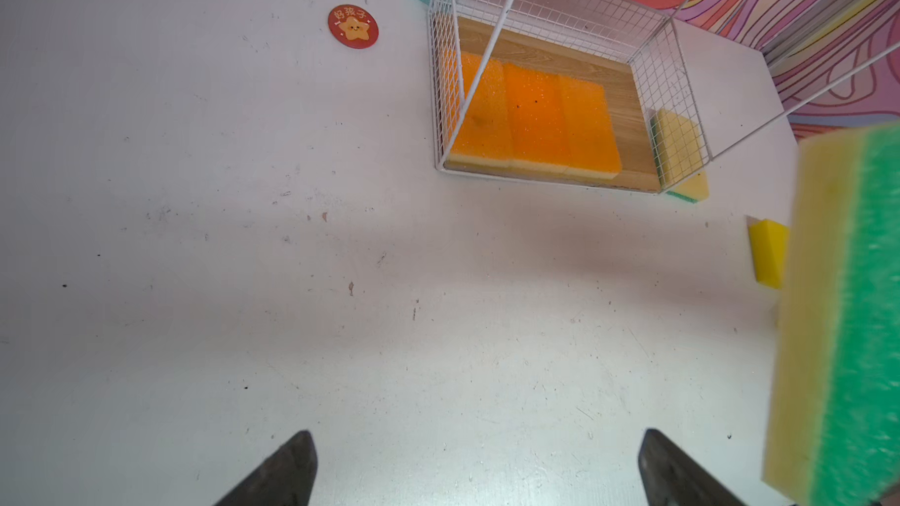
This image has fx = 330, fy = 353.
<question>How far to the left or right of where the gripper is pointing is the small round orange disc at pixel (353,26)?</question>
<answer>12.3cm left to line up with the small round orange disc at pixel (353,26).</answer>
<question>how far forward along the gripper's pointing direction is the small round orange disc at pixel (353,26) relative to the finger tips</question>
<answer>Looks like 35.1cm.</answer>
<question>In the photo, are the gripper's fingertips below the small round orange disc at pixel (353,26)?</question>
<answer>Yes.</answer>
